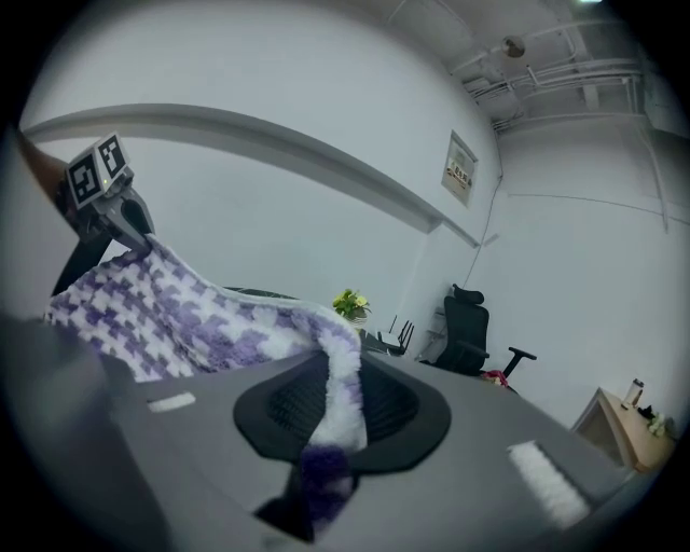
Depth estimate for the point at (400, 170), please. In m, please. Leave out the unit. Answer: 0.859
Based on this photo, what's the distance between the point at (359, 254) and the point at (400, 170) (m)? Leave out the unit. Answer: 0.587
Along the viewing direction, how far away is the point at (424, 294) (m)? Leave out the unit. Answer: 1.324
Measure the straight-line distance from the point at (340, 124) to the point at (424, 294). In m, please. Leave out the unit. Answer: 1.352
How far do you reckon the point at (494, 339) is from the point at (377, 300) (m)? Leave out the unit. Answer: 1.154
